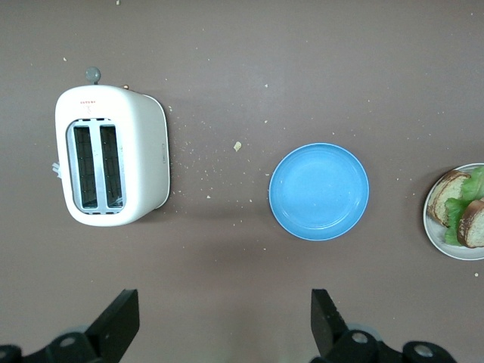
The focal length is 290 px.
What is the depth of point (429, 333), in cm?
64.4
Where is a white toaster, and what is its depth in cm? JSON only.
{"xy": [111, 134], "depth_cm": 47.5}
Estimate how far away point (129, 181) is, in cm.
45.1
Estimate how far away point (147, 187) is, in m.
0.480
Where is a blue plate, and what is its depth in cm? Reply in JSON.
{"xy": [318, 187], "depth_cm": 59.8}
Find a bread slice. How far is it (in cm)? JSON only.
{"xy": [448, 188], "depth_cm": 55.0}
